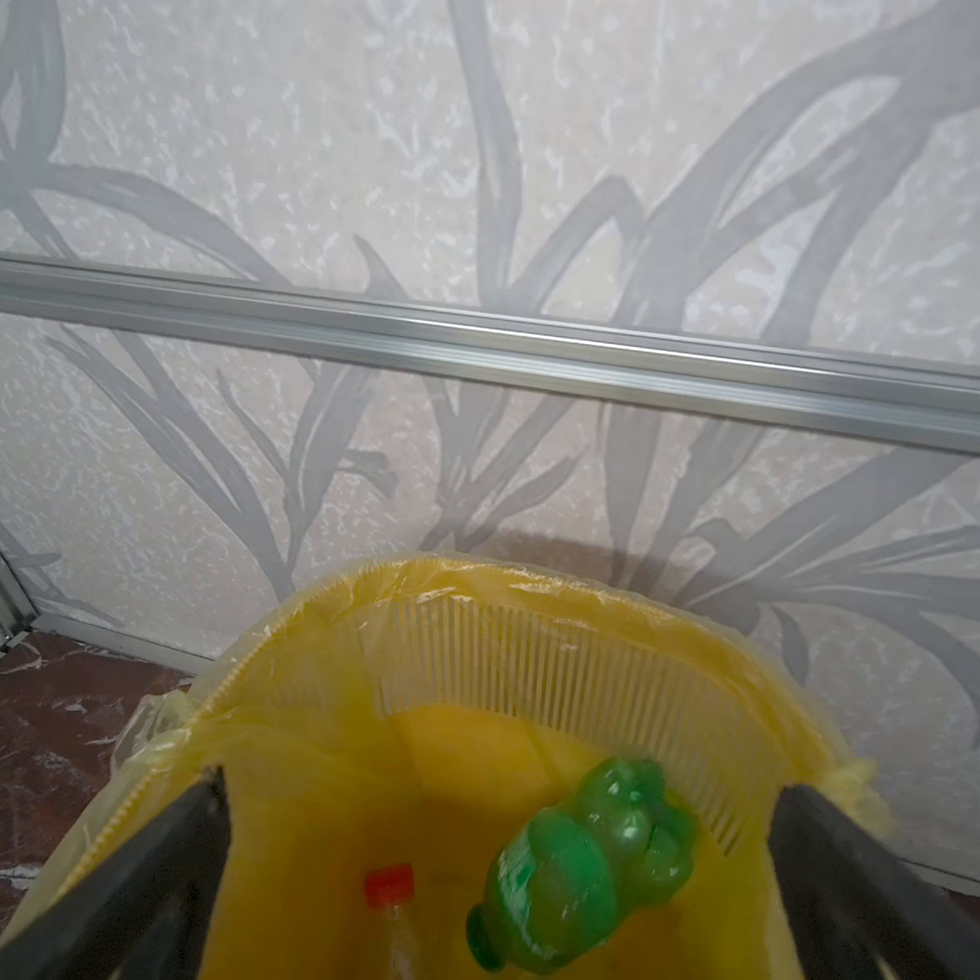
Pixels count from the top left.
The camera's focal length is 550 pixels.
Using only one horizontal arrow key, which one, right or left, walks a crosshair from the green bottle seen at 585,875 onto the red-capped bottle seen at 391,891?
left
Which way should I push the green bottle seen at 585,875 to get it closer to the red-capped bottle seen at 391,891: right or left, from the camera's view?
left
